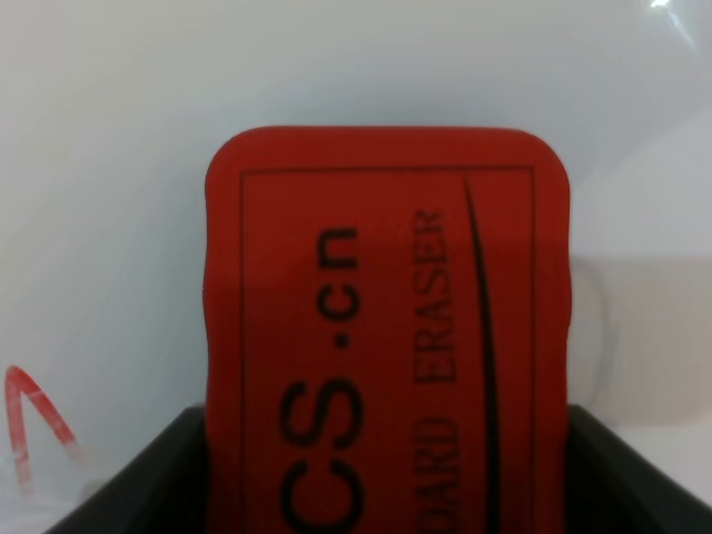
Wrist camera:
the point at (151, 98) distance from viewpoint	11.6 centimetres.
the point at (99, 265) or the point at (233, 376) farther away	The point at (99, 265).
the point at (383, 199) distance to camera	8.8 centimetres.
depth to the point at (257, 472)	9.0 centimetres.
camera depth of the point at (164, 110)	11.7 centimetres.
